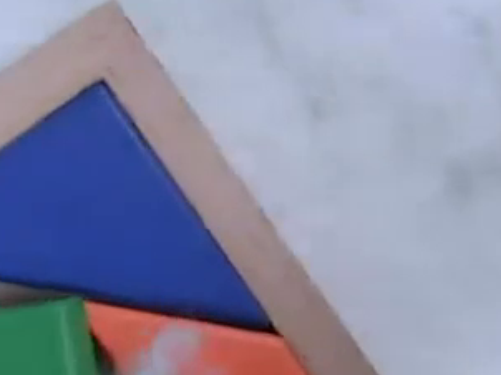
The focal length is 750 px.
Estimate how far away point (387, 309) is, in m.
0.131
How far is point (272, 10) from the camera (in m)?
0.130
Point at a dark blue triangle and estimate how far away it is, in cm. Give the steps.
Location: (73, 211)
Edges: (64, 290), (103, 84)
Size in the image = sqrt((103 - 64)^2 + (290 - 84)^2) = 210 px
Actual size ≈ 3.4 cm
Distance from the camera = focal length * actual size / size in the image = 750 * 3.4 / 210 = 12.1 cm
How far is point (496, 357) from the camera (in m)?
0.132
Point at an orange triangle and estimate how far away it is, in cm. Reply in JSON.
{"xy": [248, 369], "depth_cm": 12.1}
